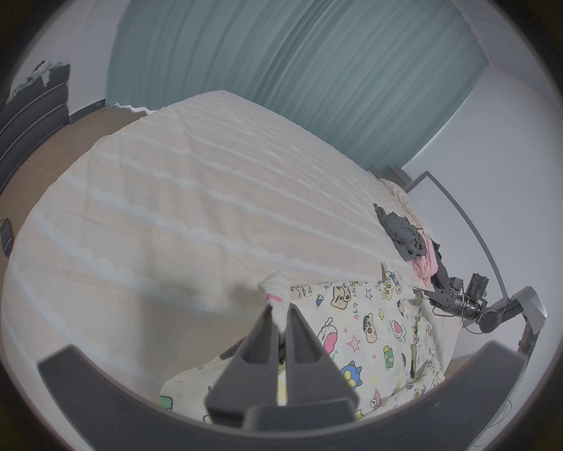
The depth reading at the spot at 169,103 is 947 mm.
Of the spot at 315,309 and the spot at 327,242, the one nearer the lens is the spot at 315,309.
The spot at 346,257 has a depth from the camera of 290 mm.
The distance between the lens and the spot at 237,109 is 556 mm.
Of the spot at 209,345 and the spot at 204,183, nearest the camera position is the spot at 209,345.
